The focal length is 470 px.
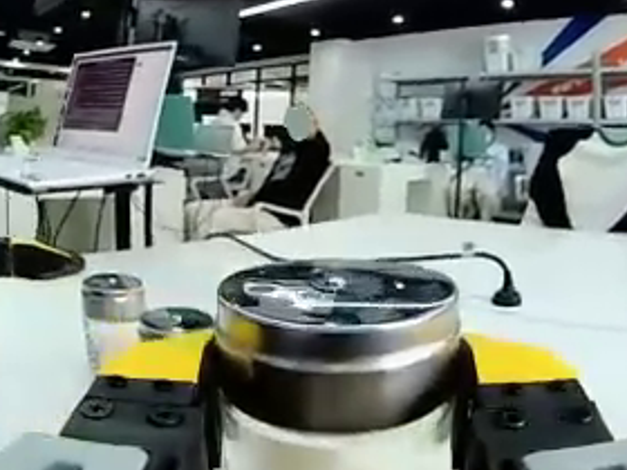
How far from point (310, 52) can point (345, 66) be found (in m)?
0.47

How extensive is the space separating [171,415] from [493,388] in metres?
0.06

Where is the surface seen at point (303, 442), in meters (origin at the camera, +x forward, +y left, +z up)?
(0.085, 0.002, -0.040)

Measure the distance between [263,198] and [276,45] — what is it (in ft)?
11.15

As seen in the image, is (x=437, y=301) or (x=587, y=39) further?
(x=587, y=39)

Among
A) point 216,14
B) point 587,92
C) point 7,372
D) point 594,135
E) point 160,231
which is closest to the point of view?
point 7,372

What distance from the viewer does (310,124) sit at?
102.85 inches

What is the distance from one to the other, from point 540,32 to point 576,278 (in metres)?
4.99

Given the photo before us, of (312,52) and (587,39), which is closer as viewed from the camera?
(587,39)

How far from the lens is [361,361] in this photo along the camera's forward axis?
0.264ft

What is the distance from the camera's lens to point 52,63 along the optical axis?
16.790 feet

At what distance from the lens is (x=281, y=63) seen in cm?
533.2

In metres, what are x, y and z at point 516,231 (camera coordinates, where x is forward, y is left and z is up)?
(0.998, -0.451, -0.007)

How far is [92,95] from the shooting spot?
87.1cm

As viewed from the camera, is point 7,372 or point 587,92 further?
point 587,92

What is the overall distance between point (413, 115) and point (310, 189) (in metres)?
3.12

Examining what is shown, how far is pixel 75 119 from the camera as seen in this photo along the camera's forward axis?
0.89 m

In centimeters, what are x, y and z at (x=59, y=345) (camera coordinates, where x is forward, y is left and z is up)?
(37.2, 22.3, -10.9)

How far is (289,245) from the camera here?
2.814ft

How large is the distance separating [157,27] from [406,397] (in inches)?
83.66

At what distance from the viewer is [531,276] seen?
643 mm

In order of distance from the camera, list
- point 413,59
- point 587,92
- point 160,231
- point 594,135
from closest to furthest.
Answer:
point 594,135 → point 160,231 → point 587,92 → point 413,59

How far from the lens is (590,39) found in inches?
161.94
